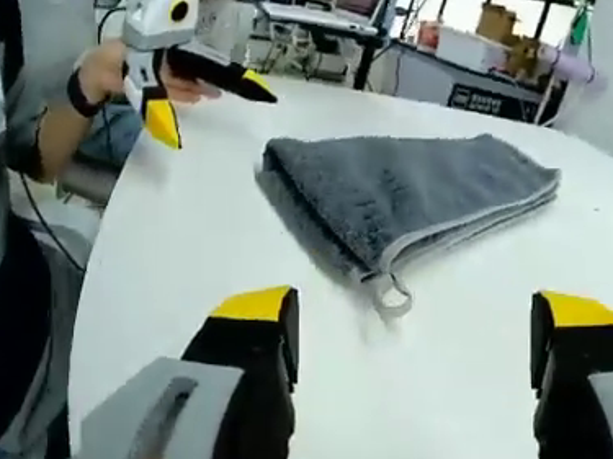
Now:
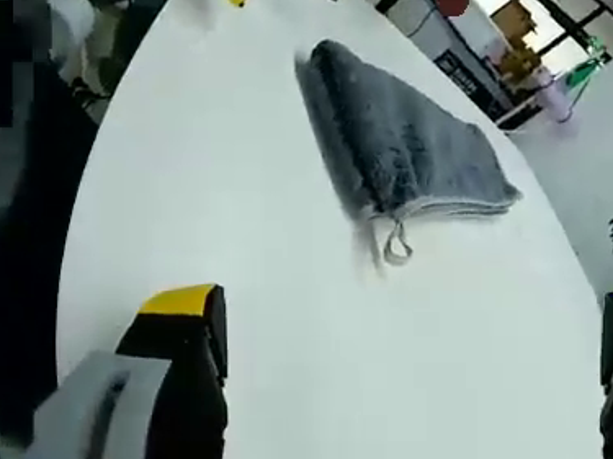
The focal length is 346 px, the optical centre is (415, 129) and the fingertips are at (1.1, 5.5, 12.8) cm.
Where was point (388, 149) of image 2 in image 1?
[353, 206]
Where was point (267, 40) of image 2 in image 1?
[226, 165]
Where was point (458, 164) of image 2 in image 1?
[465, 181]
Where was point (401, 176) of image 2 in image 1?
[373, 226]
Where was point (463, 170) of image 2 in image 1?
[474, 184]
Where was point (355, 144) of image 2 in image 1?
[320, 218]
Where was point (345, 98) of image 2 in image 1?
[299, 182]
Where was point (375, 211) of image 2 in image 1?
[361, 272]
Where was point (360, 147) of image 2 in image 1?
[325, 218]
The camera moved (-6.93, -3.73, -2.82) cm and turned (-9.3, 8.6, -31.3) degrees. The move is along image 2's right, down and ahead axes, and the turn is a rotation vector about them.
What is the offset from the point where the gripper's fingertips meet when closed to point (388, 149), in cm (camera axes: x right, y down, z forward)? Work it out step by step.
Same point in image 1: (353, 206)
Lens distortion: small
With the camera's turn undone = (353, 206) rotated by (9.3, -8.6, 31.3) degrees = (284, 95)
Shift in x = 284 − 388 = -104 px
Pixels from centre = 284 − 415 = -131 px
Depth = (focal length × move right − pixels from centre × move ahead) / shift = (346 × (-6.93) − (-131) × (-2.82)) / (-104) = (-2397.78 − 369.42) / (-104) = -2767.2 / (-104) = 26.6 cm
Right of the camera = (x − centre x) × depth / focal length = (388 − 415) × 26.6 / 346 = -2.1 cm
Down from the camera = (y − centre y) × depth / focal length = (149 − 129) × 26.6 / 346 = 1.5 cm
From the fingertips = (right, down, depth) − fingertips = (-2.1, 1.5, 26.6) − (1.1, 5.5, 12.8) = (-3.2, -4.0, 13.8) cm
Between the fingers? no
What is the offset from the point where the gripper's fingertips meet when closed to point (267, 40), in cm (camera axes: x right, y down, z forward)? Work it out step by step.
Same point in image 1: (226, 165)
Lens distortion: too large to triangulate
Depth ≈ 27.9 cm
Right of the camera ≈ -13.2 cm
Down from the camera ≈ -8.0 cm
From the fingertips = (right, down, depth) − fingertips = (-13.2, -8.0, 27.9) − (1.1, 5.5, 12.8) = (-14.3, -13.5, 15.1) cm
Between the fingers? no
